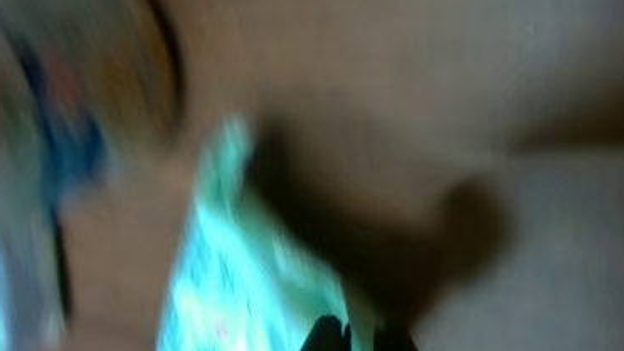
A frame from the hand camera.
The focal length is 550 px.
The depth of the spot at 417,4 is 11.0 cm.
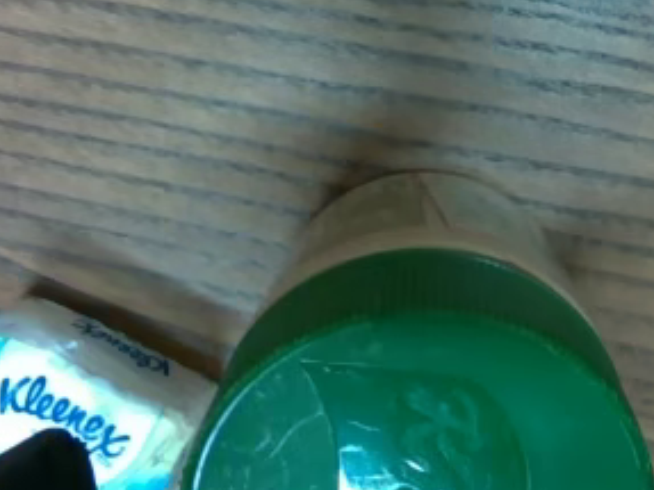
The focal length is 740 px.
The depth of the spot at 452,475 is 9.5 cm.
